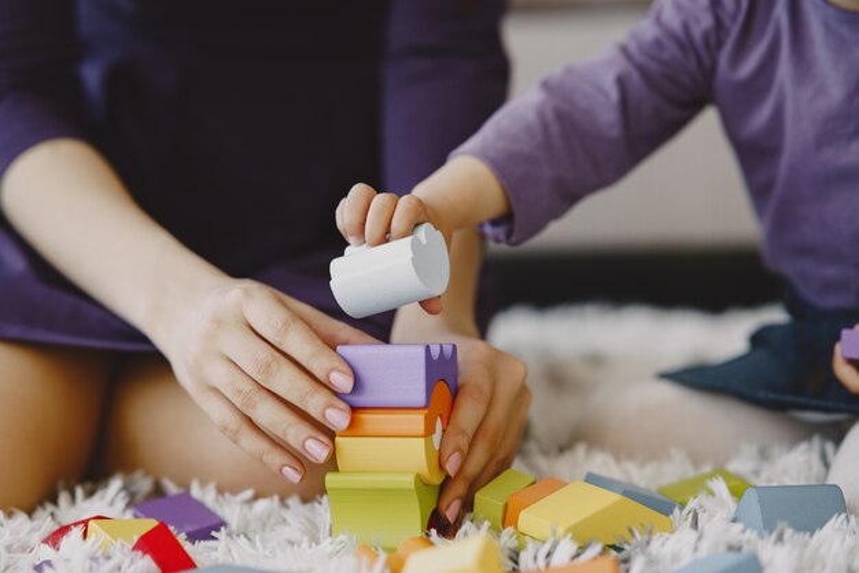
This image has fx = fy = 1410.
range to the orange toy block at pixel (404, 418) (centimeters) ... 61
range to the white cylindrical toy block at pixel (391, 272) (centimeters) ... 60
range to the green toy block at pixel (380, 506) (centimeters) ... 62
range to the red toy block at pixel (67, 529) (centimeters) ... 64
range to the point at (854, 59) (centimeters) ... 75
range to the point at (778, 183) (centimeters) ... 79
